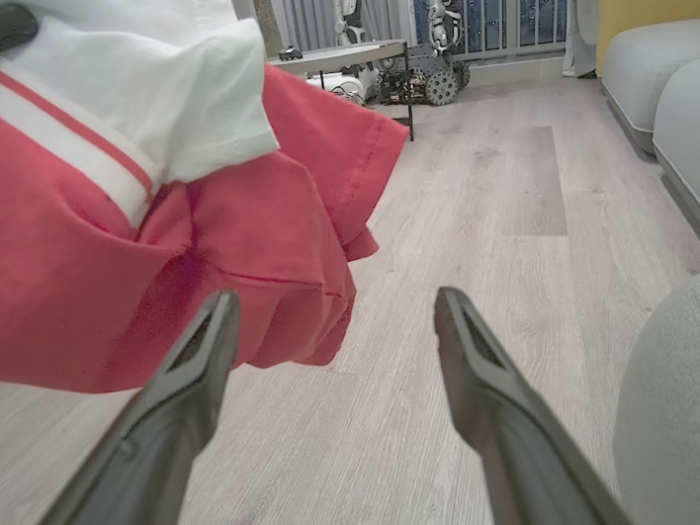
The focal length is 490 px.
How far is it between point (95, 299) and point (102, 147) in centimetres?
5.1

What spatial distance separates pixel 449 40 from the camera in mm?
2990

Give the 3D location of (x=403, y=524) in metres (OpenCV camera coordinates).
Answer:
(0.068, 0.331, 0.655)

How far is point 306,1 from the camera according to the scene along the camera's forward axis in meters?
3.28

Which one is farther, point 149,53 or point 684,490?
point 684,490

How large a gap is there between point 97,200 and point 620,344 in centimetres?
93.0

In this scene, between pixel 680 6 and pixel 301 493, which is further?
pixel 680 6

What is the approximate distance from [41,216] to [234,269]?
0.07 meters

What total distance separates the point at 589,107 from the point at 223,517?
245.3 centimetres

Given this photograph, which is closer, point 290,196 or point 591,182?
point 290,196

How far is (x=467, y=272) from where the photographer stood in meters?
1.19

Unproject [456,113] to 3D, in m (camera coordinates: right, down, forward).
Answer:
(0.598, -0.834, 2.752)

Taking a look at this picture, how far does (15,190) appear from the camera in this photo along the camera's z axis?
15.0cm

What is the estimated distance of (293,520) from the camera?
0.68 m

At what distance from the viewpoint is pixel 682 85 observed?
1.30 meters

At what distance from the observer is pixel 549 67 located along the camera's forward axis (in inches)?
129.39

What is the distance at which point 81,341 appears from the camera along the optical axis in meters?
0.17

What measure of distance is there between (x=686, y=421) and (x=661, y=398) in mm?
44

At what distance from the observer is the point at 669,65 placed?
1462mm

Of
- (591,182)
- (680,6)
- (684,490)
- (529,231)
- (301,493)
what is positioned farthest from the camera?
(680,6)

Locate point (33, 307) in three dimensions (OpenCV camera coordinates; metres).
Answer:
(-0.099, 0.014, 0.153)

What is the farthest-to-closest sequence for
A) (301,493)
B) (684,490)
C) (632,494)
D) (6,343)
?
(301,493) > (632,494) > (684,490) > (6,343)

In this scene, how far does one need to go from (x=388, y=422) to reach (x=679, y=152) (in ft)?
3.43
